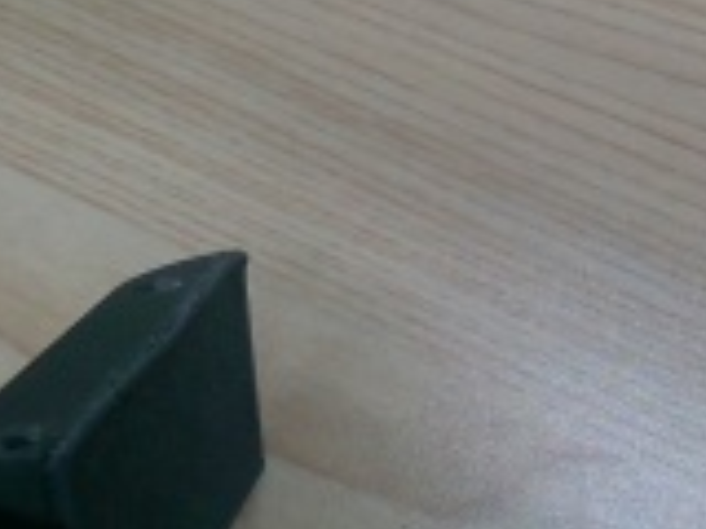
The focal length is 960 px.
What's nearer the camera in this picture, the surface at (567, 301) or the surface at (81, 341)?
Answer: The surface at (81, 341)
Camera-wise, the surface at (461, 443) or the surface at (633, 15), which is closer?
Answer: The surface at (461, 443)
Need depth of the surface at (386, 213) from the camera. (Unit: metres)
Answer: 0.120 metres
Measure how far the surface at (386, 213) and the surface at (469, 235) are from each other. (Unit: metres)
Answer: 0.011 metres
